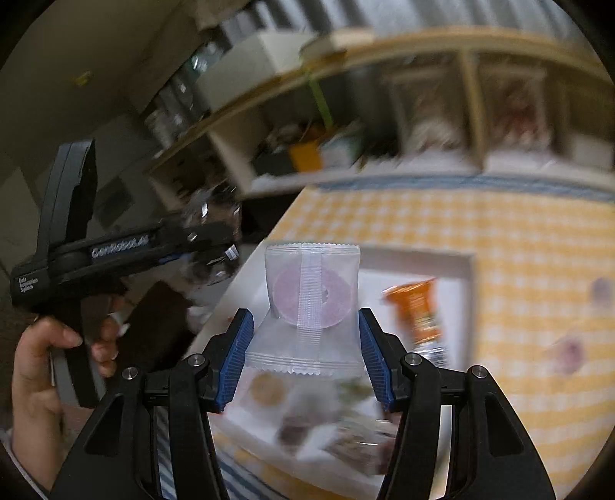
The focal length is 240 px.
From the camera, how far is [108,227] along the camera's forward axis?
138.4cm

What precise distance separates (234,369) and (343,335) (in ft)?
0.195

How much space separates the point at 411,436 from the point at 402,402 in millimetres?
18

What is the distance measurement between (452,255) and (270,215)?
66.9 centimetres

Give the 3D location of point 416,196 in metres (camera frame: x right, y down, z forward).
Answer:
(0.211, -0.102, 0.386)

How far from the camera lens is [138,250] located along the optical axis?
0.112 meters

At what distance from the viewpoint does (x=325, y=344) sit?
114 mm

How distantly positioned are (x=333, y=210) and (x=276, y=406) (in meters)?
0.360

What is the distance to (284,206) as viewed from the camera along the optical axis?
0.755 m

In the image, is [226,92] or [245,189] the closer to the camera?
[226,92]

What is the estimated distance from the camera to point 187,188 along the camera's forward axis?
116.9 centimetres

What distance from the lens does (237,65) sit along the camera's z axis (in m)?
0.406

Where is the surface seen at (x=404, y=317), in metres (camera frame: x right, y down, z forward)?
(0.116, 0.074, 0.241)

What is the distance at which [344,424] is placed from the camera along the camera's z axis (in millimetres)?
178

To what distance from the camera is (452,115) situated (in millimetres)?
370

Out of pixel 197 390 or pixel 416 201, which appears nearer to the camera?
pixel 197 390

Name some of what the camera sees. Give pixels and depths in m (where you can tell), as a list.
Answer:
- round biscuit (267, 389): 0.253 m
- orange packet (419, 312): 0.225 m
- purple ring candy (311, 296)

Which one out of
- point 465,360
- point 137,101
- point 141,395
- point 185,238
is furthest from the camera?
point 137,101
